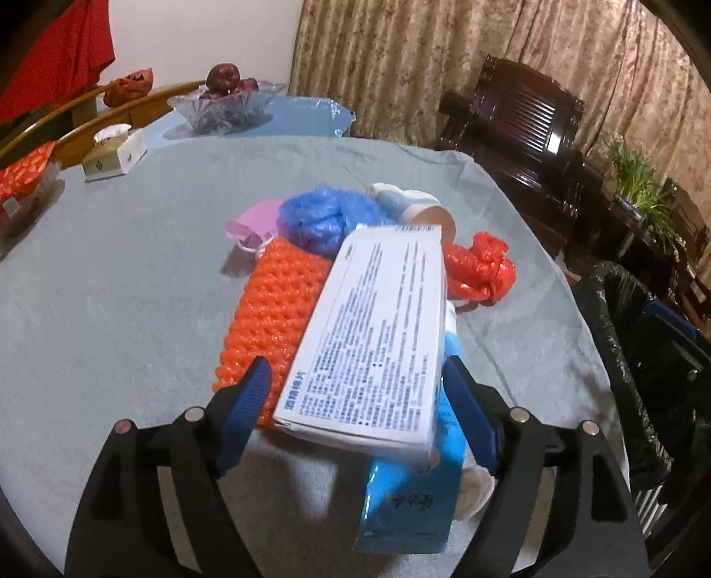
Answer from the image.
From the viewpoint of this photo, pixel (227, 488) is 10 centimeters away.
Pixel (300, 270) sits 15 centimeters from the camera.
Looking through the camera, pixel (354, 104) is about 184 centimeters away.
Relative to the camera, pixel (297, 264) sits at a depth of 15 centimeters.
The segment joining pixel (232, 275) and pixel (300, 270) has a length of 8 centimeters.
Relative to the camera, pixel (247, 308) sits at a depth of 13 centimeters.
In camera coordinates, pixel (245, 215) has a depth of 18 centimeters.
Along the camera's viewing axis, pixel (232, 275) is 20 centimeters out.
